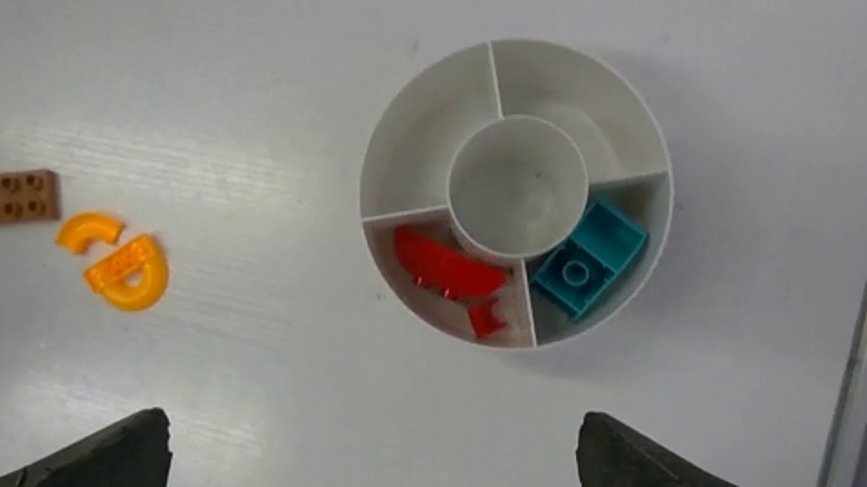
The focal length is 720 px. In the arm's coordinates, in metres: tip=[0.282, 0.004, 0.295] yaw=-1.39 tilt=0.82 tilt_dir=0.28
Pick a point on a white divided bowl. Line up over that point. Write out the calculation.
White divided bowl: pixel (564, 88)
Going straight down, the gripper lands at: (440, 341)
Offset right in the picture ~ 0.067 m
Offset up in the picture ~ 0.137 m
Picture right, in the arm's axes = (cos(yaw), sin(yaw)) = (cos(-1.39), sin(-1.39)) = (0.180, -0.984)
Picture up, in the arm's axes = (-sin(yaw), cos(yaw)) = (0.984, 0.180)
Move = offset right * picture right + offset up * picture up = 0.067 * (0.180, -0.984) + 0.137 * (0.984, 0.180) = (0.147, -0.041) m
Target = tip + move = (0.282, 0.004) + (0.147, -0.041) = (0.429, -0.037) m
Length of the move = sqrt(0.147**2 + (-0.041)**2) = 0.153 m
Lined up before the move (within 0.02 m)? 0.153 >= 0.02, so no
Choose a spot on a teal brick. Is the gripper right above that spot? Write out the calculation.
Teal brick: pixel (591, 260)
Going straight down, the gripper lands at: (440, 341)
Offset right in the picture ~ 0.079 m
Offset up in the picture ~ 0.045 m
Picture right, in the arm's axes = (cos(yaw), sin(yaw)) = (cos(-1.39), sin(-1.39)) = (0.180, -0.984)
Picture up, in the arm's axes = (-sin(yaw), cos(yaw)) = (0.984, 0.180)
Move = offset right * picture right + offset up * picture up = 0.079 * (0.180, -0.984) + 0.045 * (0.984, 0.180) = (0.058, -0.070) m
Target = tip + move = (0.282, 0.004) + (0.058, -0.070) = (0.340, -0.066) m
Length of the move = sqrt(0.058**2 + (-0.070)**2) = 0.091 m
Lined up (within 0.02 m)? 0.091 >= 0.02, so no
